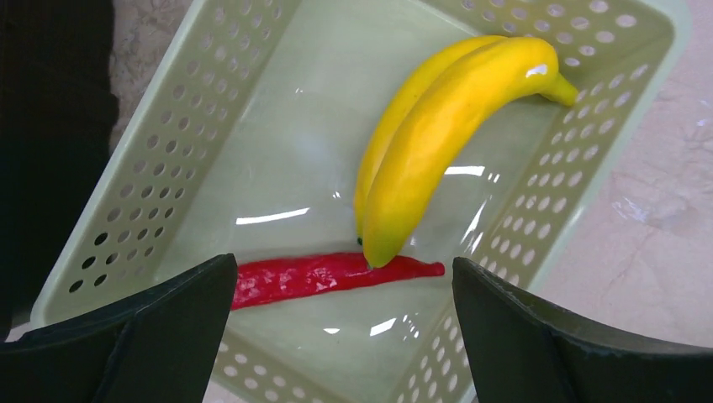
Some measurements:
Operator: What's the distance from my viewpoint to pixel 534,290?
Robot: That's 16.5 centimeters.
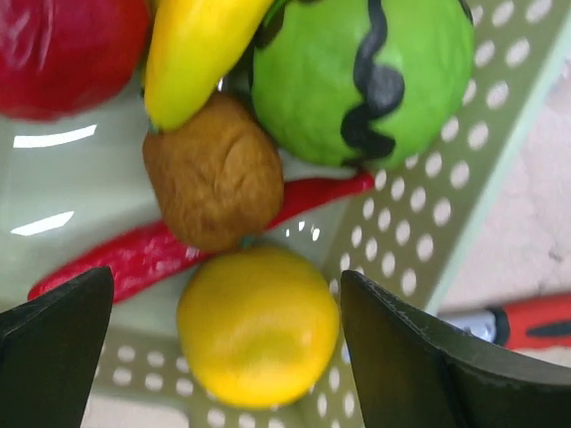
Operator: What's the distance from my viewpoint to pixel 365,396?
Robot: That's 12.0 centimeters.
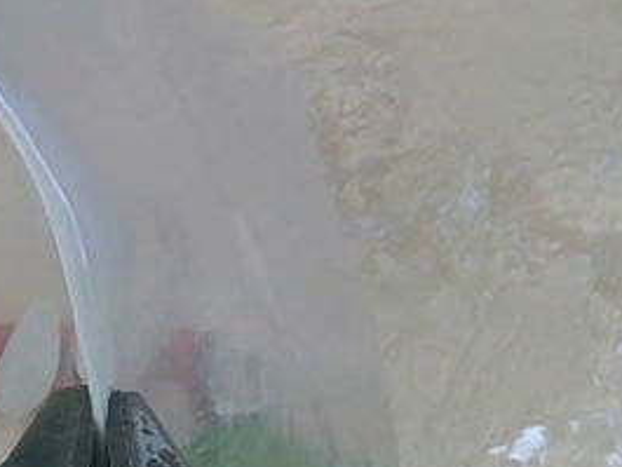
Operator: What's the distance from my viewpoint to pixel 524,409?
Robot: That's 40.5 centimeters.
